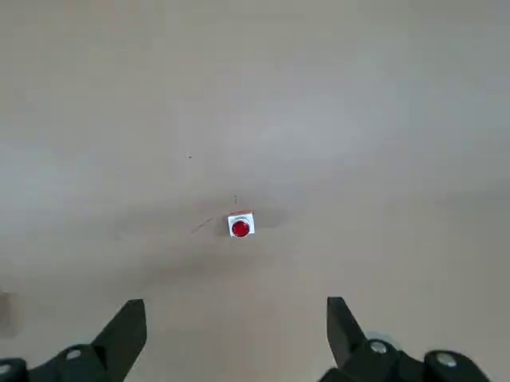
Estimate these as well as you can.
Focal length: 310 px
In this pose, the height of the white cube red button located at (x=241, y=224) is 9 cm.
